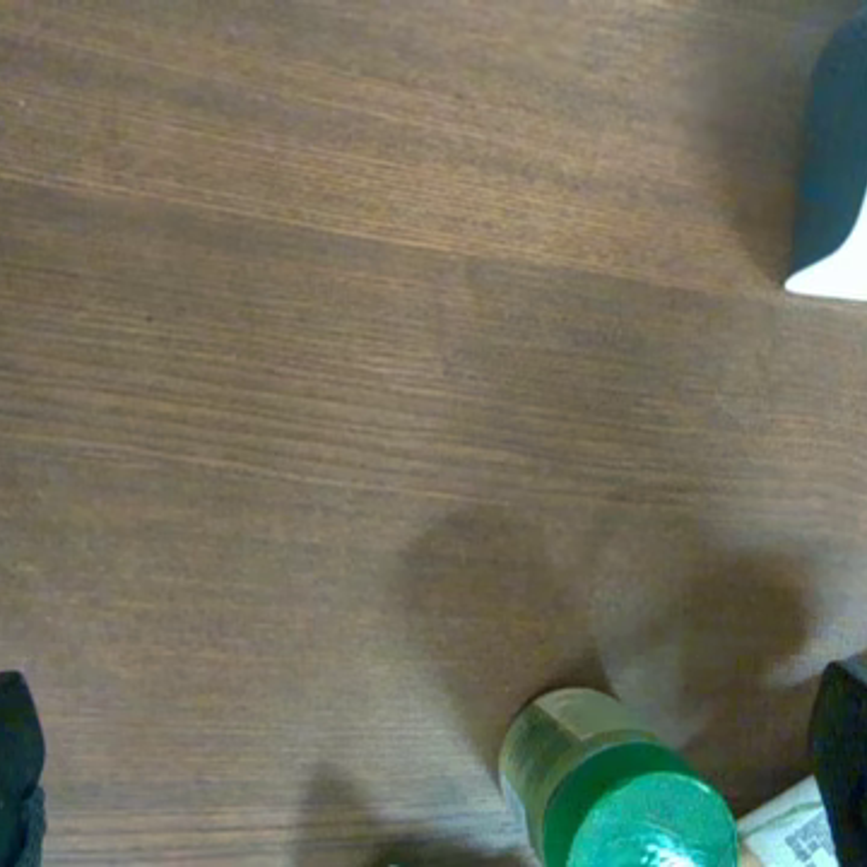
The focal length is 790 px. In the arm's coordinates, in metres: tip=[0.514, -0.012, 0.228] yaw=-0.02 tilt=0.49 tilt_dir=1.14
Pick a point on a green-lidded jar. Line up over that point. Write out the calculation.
Green-lidded jar: at (612, 805)
Going straight down, the gripper lands at: (314, 508)
Error right in the picture ≈ 0.099 m
Error up in the picture ≈ -0.097 m
Picture right, in the arm's axes = (cos(yaw), sin(yaw)) = (cos(-0.02), sin(-0.02)) = (1.000, -0.020)
Picture up, in the arm's axes = (-sin(yaw), cos(yaw)) = (0.020, 1.000)
Move = error right × picture right + error up × picture up = 0.099 × (1.000, -0.020) + (-0.097) × (0.020, 1.000) = (0.097, -0.099) m
New position = tip + move = (0.514, -0.012) + (0.097, -0.099) = (0.611, -0.111) m
Length of the move = √(0.097² + (-0.099)²) = 0.139 m
Already lined up (within 0.02 m)? 0.139 ≥ 0.02, so no
